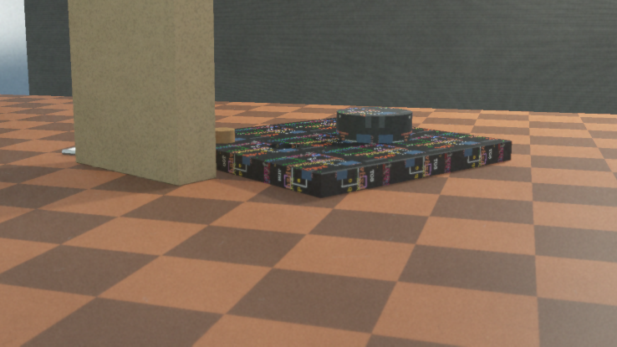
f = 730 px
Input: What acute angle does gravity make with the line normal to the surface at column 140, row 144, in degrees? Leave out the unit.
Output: 90
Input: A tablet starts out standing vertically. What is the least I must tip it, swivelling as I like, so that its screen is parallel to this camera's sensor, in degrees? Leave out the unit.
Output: 12
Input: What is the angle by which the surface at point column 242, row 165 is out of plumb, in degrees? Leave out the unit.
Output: 0
